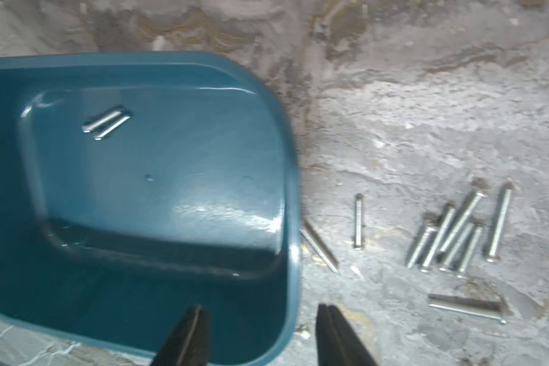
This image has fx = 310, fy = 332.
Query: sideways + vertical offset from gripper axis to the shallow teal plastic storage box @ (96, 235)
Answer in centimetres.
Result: Left 14.4 centimetres and down 8.9 centimetres.
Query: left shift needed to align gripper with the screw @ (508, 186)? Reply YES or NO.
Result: NO.
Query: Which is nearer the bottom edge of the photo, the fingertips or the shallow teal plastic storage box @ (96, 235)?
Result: The fingertips.
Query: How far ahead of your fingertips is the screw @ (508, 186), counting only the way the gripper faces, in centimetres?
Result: 8.8 centimetres.
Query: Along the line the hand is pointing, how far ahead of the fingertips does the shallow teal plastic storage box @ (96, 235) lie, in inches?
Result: 5.4 inches.
